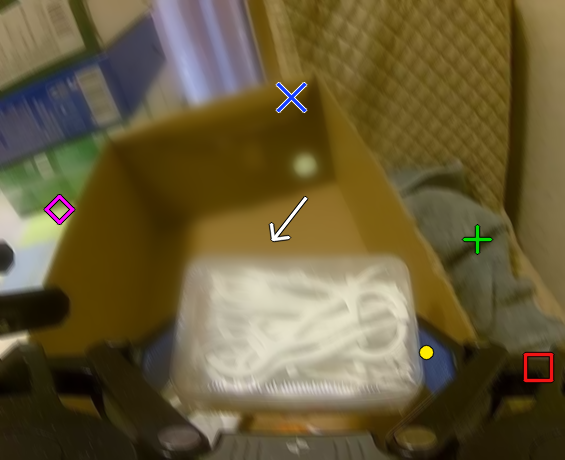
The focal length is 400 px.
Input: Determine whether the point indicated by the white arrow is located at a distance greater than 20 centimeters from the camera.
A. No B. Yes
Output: B
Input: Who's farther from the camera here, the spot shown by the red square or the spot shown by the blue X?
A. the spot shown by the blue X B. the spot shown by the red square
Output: A
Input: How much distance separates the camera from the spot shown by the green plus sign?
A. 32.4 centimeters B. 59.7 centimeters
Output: B
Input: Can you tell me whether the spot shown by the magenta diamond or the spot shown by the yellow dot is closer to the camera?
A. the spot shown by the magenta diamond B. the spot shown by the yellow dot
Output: B
